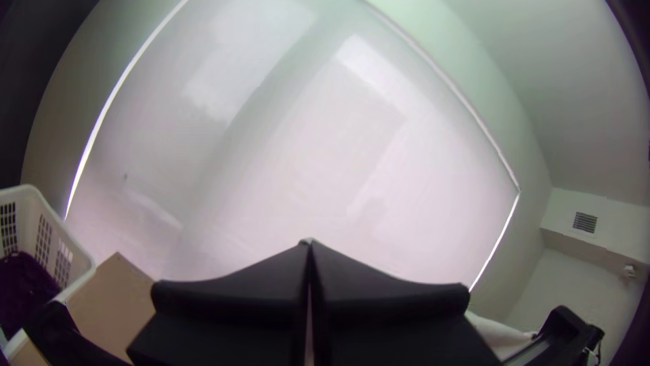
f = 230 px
Point 211,35 has a depth from the camera of 24.5 inches.
Point 344,198 is at a depth of 30.1 inches.
Point 131,98 sits 23.9 inches from the camera.
From the look of it, point 284,75 is 26.8 inches from the camera.
